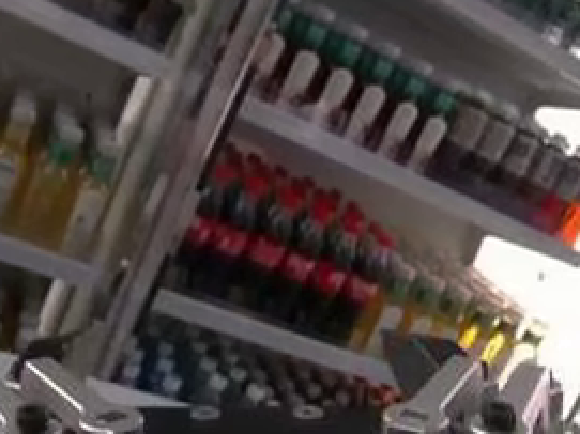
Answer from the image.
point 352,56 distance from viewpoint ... 125 cm
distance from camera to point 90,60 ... 135 cm
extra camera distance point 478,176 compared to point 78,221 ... 34 cm
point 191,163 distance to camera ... 102 cm
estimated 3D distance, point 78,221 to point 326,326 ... 52 cm
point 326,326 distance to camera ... 136 cm
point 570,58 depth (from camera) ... 143 cm
